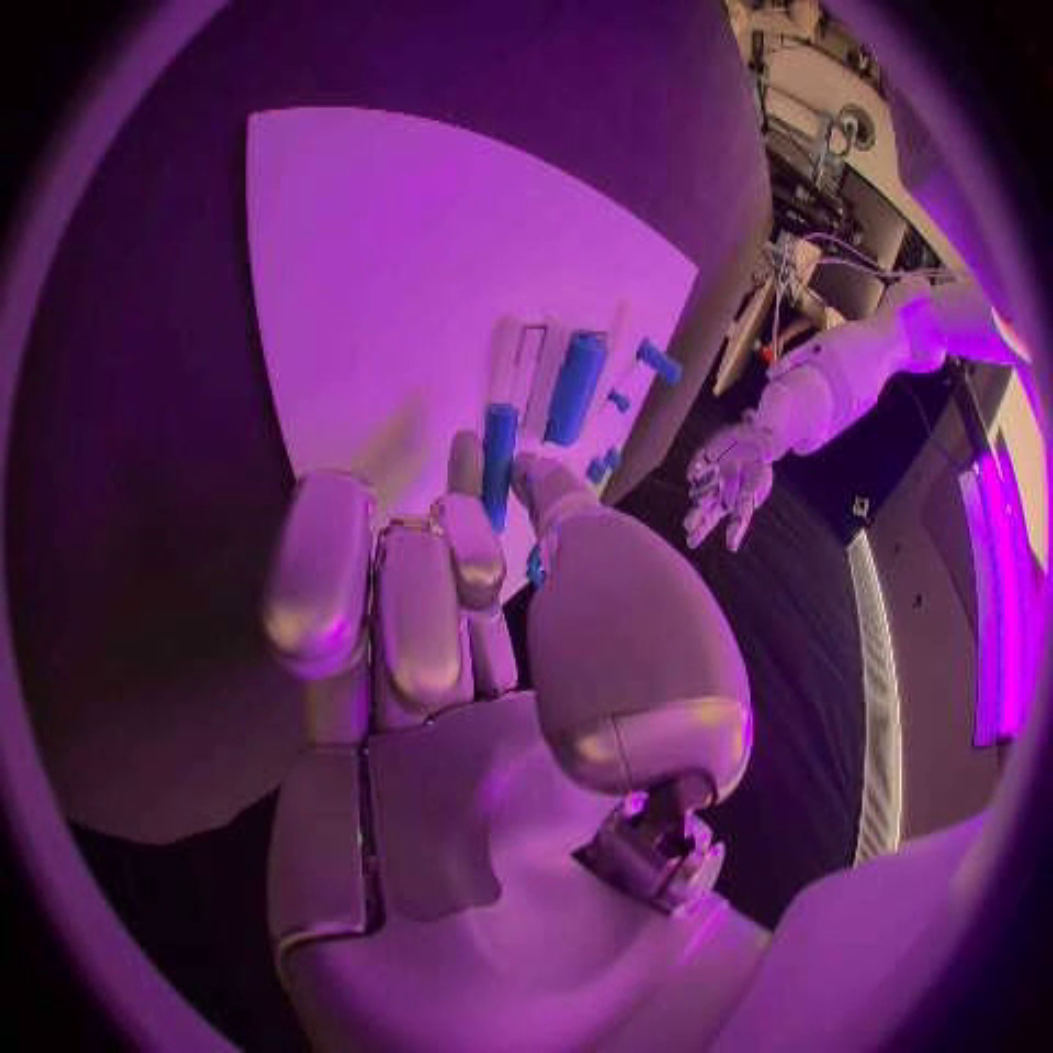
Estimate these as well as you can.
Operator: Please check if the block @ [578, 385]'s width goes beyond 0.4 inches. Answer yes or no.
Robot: Yes.
